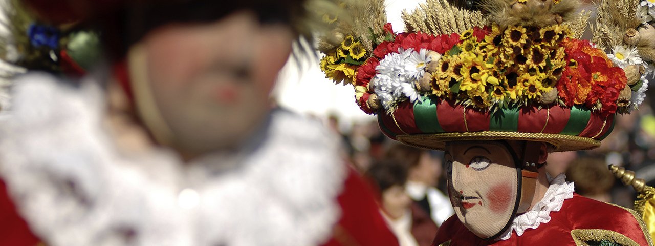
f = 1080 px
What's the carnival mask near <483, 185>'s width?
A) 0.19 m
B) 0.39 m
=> A
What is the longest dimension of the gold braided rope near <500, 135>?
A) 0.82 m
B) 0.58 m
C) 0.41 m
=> C
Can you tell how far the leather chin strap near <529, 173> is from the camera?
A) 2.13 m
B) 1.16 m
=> A
